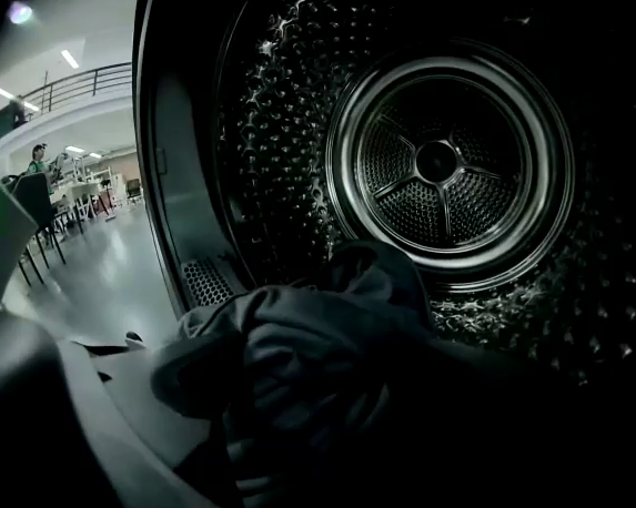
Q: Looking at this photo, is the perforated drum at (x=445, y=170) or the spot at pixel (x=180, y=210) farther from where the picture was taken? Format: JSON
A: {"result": "perforated drum at (x=445, y=170)"}
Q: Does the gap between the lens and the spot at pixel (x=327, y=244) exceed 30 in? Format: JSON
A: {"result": false}
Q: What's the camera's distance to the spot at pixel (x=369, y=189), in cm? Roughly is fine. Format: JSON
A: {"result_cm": 45}
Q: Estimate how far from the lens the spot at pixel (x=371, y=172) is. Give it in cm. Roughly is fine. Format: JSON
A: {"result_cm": 43}
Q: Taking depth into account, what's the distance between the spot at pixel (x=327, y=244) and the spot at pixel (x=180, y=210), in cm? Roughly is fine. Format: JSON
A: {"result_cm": 37}
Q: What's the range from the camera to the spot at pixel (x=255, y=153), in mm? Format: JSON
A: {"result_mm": 313}
